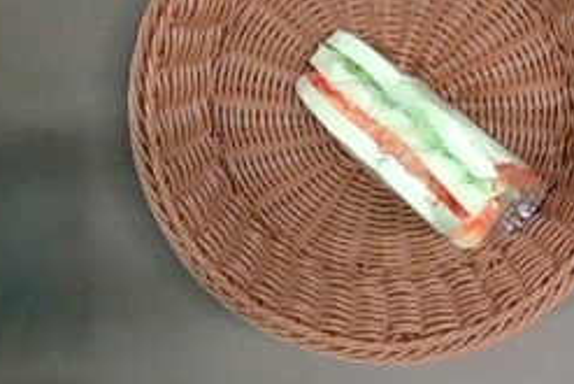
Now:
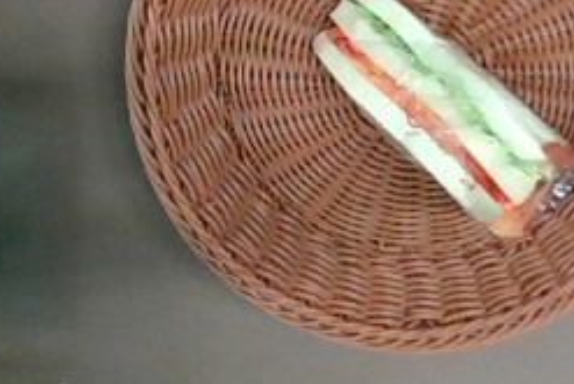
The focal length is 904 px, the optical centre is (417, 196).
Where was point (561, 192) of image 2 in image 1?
[526, 212]
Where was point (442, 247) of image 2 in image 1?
[421, 268]
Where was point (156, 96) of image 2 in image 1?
[157, 137]
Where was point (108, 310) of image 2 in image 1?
[118, 337]
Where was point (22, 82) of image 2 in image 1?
[37, 130]
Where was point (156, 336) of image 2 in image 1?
[163, 360]
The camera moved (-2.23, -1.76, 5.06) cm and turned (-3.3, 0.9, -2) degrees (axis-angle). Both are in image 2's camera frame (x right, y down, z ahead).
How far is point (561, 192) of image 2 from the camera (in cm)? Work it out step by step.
Same point in image 1: (526, 212)
Lens distortion: small
With the camera's turn undone = (526, 212) rotated by (3.3, -0.9, 2) degrees = (512, 163)
Parallax in x = 512 − 561 = -49 px
Pixels from centre = 512 − 417 = 95 px
Depth = (focal length × move right − pixels from centre × move ahead) / parallax = (904 × (-2.23) − 95 × 5.06) / (-49) = (-2015.92 − 480.7) / (-49) = -2496.62 / (-49) = 51.0 cm
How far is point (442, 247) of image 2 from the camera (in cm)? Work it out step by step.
Same point in image 1: (421, 268)
Lens distortion: small
With the camera's turn undone = (421, 268) rotated by (3.3, -0.9, 2) degrees = (405, 216)
Parallax in x = 405 − 442 = -37 px
Pixels from centre = 405 − 417 = -12 px
Depth = (focal length × move right − pixels from centre × move ahead) / parallax = (904 × (-2.23) − (-12) × 5.06) / (-37) = (-2015.92 − (-60.72)) / (-37) = -1955.2 / (-37) = 52.8 cm
